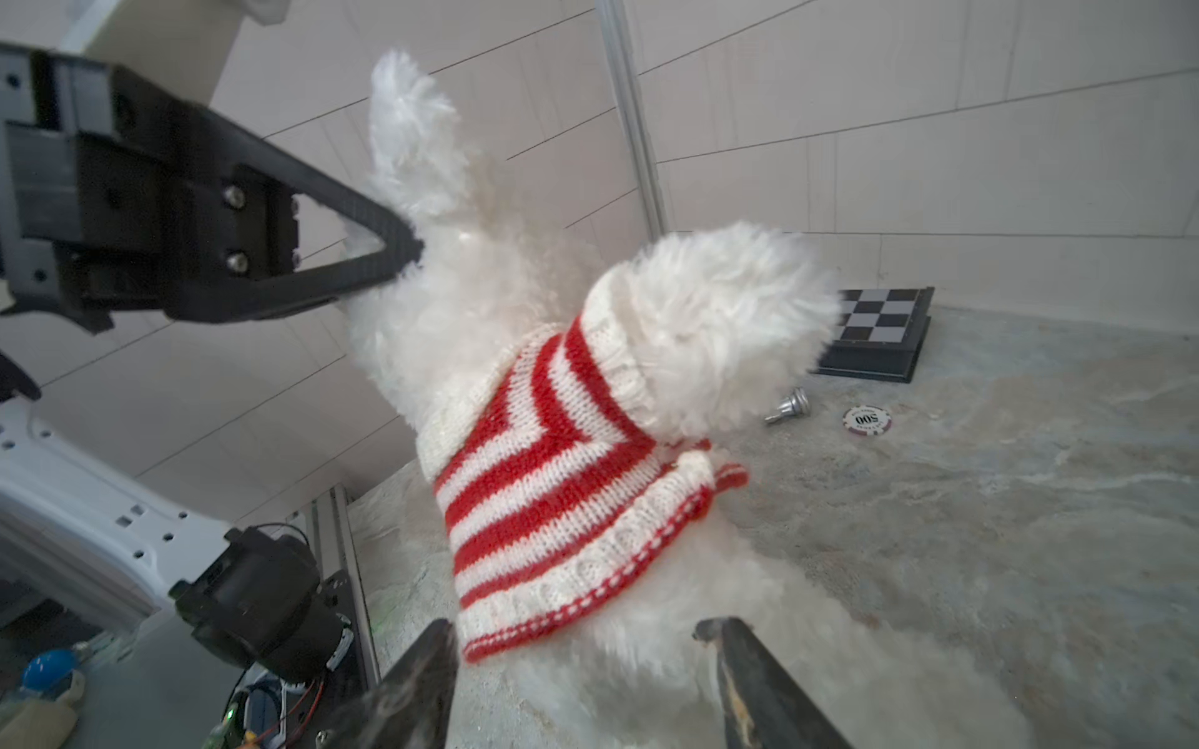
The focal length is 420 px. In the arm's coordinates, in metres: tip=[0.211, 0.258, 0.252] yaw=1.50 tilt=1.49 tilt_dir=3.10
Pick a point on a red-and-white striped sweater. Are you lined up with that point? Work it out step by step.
Red-and-white striped sweater: at (544, 473)
Going straight down, the gripper lands: below the image
Error right in the image ≈ 0.000 m
Error up in the image ≈ 0.035 m
Image right, in the arm's axes = (cos(yaw), sin(yaw)) = (cos(1.50), sin(1.50)) = (0.071, 0.997)
Image up, in the arm's axes = (-sin(yaw), cos(yaw)) = (-0.997, 0.071)
Move = error right · image right + error up · image up = 0.000 · (0.071, 0.997) + 0.035 · (-0.997, 0.071) = (-0.035, 0.002) m
New position = tip + move = (0.211, 0.258) + (-0.035, 0.002) = (0.176, 0.260) m
Length of the move = √((-0.035)² + 0.002²) = 0.035 m
Lined up (within 0.02 m)? 0.035 ≥ 0.02, so no
